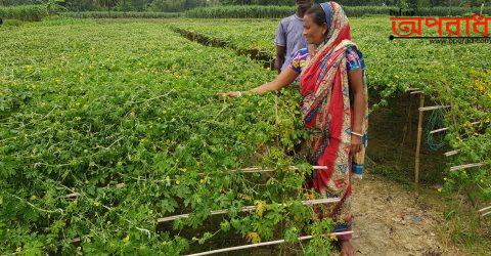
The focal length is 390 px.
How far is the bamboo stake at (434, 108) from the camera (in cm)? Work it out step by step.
Endpoints: (418, 109), (450, 105)
True size ≈ 35.3 cm
Size in the image = √((450 - 418)² + (109 - 105)²) = 32 px
Distance from the camera = focal length · true size / size in the image = 390 · 35.3 / 32 = 430.2 cm
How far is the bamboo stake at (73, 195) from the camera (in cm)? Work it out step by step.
Endpoints: (64, 196), (79, 194)
True size ≈ 9.9 cm
Size in the image = √((79 - 64)² + (196 - 194)²) = 15 px
Distance from the camera = focal length · true size / size in the image = 390 · 9.9 / 15 = 257.4 cm
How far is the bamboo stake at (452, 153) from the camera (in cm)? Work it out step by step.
Endpoints: (443, 155), (459, 150)
True size ≈ 15.5 cm
Size in the image = √((459 - 443)² + (155 - 150)²) = 17 px
Distance from the camera = focal length · true size / size in the image = 390 · 15.5 / 17 = 355.6 cm
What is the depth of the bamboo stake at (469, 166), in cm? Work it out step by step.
Endpoints: (449, 169), (484, 163)
True size ≈ 33.2 cm
Size in the image = √((484 - 449)² + (169 - 163)²) = 36 px
Distance from the camera = focal length · true size / size in the image = 390 · 33.2 / 36 = 359.7 cm
